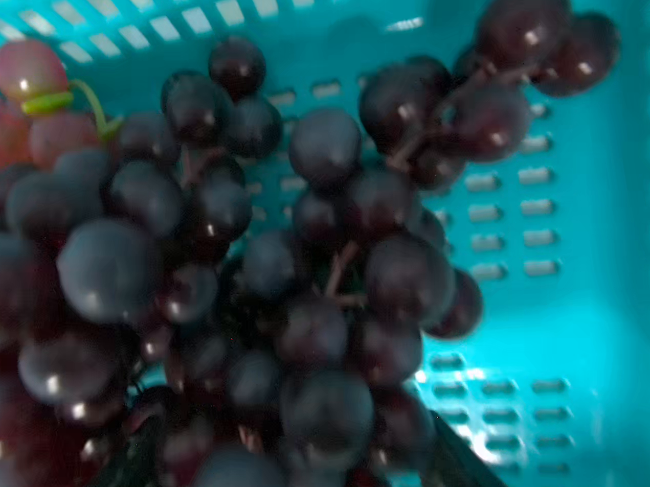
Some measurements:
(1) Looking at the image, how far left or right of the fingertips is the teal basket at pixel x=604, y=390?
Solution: right by 103 mm
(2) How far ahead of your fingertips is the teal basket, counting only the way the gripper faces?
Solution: roughly 15 mm
